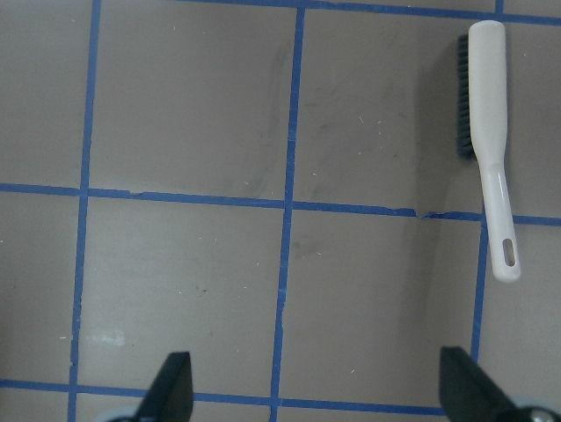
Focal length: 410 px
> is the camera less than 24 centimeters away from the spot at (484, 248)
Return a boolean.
false
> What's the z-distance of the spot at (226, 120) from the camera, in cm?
48.4 centimeters
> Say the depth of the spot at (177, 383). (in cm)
12.6 centimeters
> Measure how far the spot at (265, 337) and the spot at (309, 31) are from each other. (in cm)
36.8 centimeters
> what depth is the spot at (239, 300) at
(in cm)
49.2 centimeters
